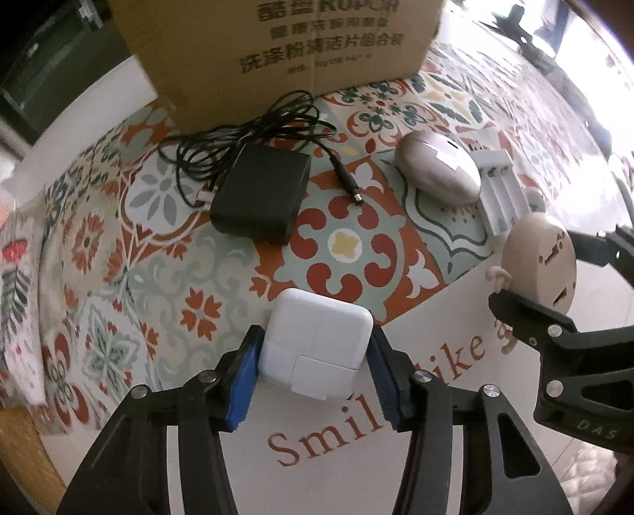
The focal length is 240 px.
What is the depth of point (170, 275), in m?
0.133
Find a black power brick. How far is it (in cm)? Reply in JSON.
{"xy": [261, 197], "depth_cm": 11.5}
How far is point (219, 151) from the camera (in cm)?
13.8
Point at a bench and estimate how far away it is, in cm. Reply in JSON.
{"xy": [455, 455], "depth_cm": 10.9}
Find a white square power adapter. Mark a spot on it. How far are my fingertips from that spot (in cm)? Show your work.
Where the fingertips would meet: at (313, 332), depth ≈ 13.1 cm
White square power adapter: at (317, 349), depth ≈ 9.6 cm
Forward = object depth - fingertip depth = 9.6 - 13.1 = -3.5 cm
Right of the fingertips ≈ 0.1 cm
Down from the fingertips ≈ -0.2 cm
Distance = √(forward² + right² + down²) = √((-3.5)² + 0.1² + (-0.2)²) = 3.5 cm
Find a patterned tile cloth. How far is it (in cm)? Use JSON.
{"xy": [344, 246], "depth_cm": 13.7}
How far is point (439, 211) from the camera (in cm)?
14.5
